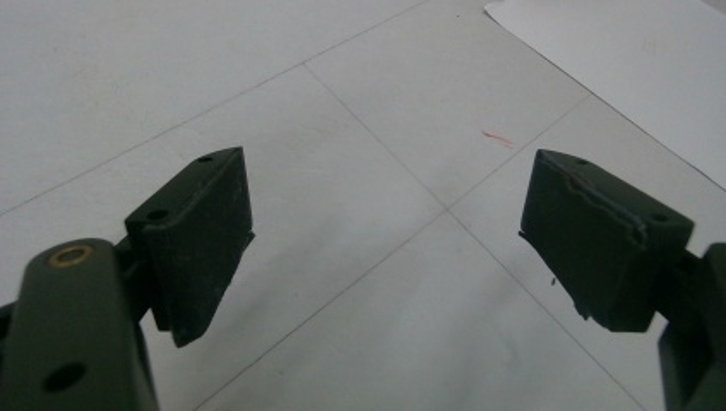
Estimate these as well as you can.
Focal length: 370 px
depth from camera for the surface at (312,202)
about 13.6 centimeters
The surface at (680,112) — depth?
about 16.8 centimeters
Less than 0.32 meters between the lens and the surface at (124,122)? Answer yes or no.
yes
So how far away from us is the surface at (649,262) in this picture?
about 6.6 centimeters
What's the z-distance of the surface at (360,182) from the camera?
about 14.1 centimeters
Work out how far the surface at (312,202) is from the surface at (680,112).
about 17.1 centimeters
